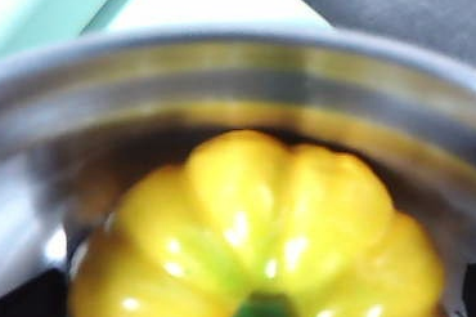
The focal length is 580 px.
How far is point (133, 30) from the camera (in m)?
0.133
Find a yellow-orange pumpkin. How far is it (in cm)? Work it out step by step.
Location: (260, 291)
Edges: (71, 294), (440, 294)
Size in the image = 440 - 71 = 369 px
Physical size ≈ 6.7 cm
Depth = focal length * physical size / size in the image = 580 * 6.7 / 369 = 10.5 cm
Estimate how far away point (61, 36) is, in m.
0.131
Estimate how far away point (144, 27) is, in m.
0.135
